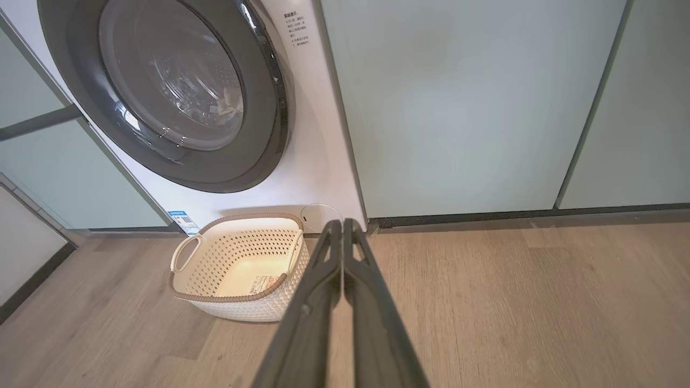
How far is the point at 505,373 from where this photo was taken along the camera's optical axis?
435 mm

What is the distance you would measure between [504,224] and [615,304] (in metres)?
0.254

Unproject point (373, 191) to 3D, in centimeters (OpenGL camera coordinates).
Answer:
(7.0, -0.1, -61.1)

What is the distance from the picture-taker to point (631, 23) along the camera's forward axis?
33.8cm

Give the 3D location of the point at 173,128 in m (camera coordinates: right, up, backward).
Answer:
(-0.396, 0.145, -0.611)

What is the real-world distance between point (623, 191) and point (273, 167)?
70.9cm

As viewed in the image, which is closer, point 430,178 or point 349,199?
point 430,178

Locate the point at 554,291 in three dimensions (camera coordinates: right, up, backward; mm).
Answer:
(422, -201, -516)

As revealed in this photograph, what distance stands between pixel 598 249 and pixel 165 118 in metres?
1.011

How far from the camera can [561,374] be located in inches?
16.30

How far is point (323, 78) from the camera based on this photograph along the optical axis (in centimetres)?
45.5

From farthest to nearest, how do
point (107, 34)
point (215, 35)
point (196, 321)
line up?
point (196, 321) → point (107, 34) → point (215, 35)

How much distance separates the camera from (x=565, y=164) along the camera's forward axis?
1.614ft

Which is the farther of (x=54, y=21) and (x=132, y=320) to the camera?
(x=132, y=320)

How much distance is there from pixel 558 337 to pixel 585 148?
34.3cm

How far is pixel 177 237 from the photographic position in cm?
92.8

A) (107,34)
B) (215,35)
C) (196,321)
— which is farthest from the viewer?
(196,321)

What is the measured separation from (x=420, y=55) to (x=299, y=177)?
34.9cm

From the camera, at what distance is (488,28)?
1.227ft

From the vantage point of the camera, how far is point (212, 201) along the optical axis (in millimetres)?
723

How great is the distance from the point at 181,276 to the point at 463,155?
0.665 m

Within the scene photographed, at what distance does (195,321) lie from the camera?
64.7 cm
